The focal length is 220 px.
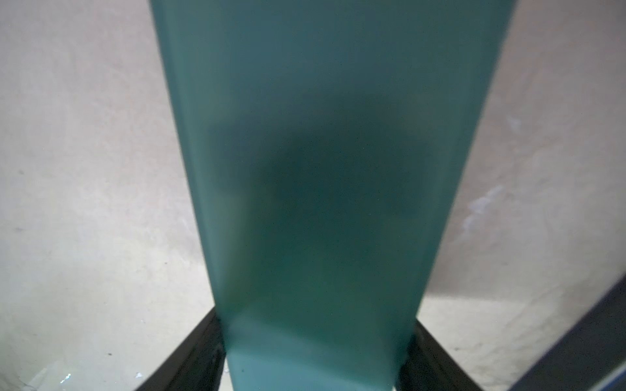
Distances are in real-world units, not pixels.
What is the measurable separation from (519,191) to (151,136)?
129 mm

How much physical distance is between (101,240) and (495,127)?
6.38 inches

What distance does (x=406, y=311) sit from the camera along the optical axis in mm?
75

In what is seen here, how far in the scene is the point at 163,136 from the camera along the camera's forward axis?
78mm

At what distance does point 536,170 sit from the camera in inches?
2.79

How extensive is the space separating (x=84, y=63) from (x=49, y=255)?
0.319 ft

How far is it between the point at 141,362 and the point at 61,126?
14.4 cm

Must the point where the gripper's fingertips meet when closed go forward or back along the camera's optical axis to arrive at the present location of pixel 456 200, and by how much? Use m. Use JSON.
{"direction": "back", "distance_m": 0.017}

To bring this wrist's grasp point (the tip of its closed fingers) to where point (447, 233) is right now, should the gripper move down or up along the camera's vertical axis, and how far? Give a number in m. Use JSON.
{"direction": "up", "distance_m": 0.037}

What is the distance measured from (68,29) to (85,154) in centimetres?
3.9

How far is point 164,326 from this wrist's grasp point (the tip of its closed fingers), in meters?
0.09

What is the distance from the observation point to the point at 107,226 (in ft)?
0.32

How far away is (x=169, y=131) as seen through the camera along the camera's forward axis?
7.7cm

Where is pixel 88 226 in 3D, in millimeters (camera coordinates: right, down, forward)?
(-100, 14, 99)

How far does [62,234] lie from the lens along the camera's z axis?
0.337 ft

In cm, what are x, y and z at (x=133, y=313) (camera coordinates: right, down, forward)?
(-9.9, 6.3, 12.3)

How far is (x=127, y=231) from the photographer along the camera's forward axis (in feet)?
0.32

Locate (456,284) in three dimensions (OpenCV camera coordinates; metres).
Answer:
(0.063, 0.036, 0.093)

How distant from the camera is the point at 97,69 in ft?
0.23

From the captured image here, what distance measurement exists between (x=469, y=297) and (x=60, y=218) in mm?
185

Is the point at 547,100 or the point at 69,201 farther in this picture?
the point at 69,201

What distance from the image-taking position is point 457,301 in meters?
0.10

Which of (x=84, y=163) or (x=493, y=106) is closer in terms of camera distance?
(x=493, y=106)

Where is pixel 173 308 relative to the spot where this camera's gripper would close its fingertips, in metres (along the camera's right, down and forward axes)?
(-0.074, 0.007, 0.023)

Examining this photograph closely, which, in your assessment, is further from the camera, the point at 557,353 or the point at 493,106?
the point at 557,353
